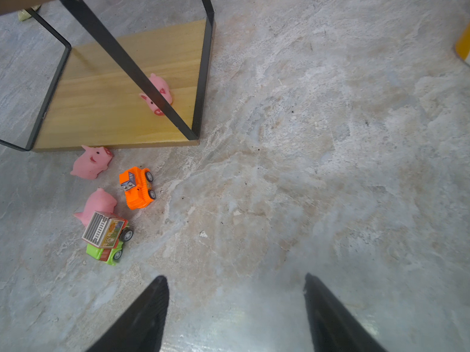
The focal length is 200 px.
1. Tell me which way, left or right, the TCP should go for the orange car near (136, 180).
left
2. Fingertips to the pig near (92, 162), what's the distance (cm)?
25.4 cm
3. Would the orange car near (136, 180) remain out ahead of the end effector after it moves 7.1 cm forward?
yes
